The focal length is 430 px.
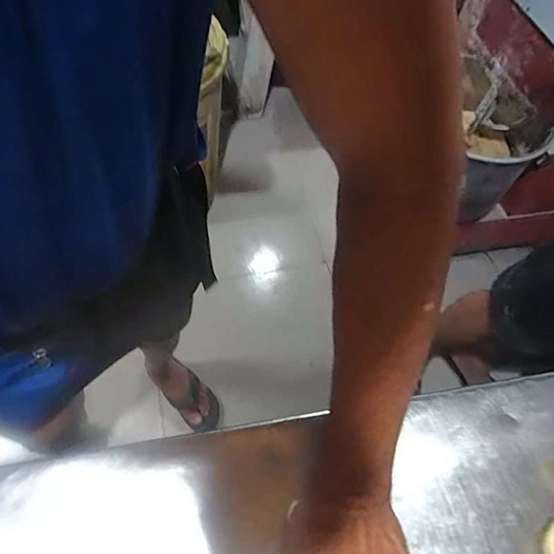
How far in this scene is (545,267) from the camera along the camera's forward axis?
687mm

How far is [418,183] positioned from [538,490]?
0.31 meters

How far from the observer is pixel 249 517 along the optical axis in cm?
33.8

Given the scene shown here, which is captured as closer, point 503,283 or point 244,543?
point 244,543

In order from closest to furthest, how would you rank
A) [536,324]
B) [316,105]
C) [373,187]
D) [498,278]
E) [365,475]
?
[316,105] → [373,187] → [365,475] → [536,324] → [498,278]

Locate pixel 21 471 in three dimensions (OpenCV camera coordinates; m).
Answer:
(-0.200, 0.153, 0.325)

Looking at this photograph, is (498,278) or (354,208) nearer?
(354,208)

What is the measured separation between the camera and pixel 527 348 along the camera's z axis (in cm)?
76.3

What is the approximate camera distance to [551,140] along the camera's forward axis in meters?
1.04

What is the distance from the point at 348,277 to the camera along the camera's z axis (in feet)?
0.90

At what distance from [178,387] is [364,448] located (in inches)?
32.64

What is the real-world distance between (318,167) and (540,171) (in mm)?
697

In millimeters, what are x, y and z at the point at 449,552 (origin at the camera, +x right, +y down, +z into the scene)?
(136, 217, 336)

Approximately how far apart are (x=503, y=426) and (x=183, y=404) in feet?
2.58

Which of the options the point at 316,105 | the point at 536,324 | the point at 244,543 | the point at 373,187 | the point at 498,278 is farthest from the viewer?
the point at 498,278

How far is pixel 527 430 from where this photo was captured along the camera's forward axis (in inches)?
15.38

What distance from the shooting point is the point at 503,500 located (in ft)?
1.17

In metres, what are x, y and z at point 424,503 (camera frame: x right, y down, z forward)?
(0.121, 0.187, 0.352)

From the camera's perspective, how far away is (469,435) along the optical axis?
38.1 cm

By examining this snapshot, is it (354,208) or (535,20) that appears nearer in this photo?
(354,208)

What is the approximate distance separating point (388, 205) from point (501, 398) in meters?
0.27

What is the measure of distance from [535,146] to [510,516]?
1.00 metres

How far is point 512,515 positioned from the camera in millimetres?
352
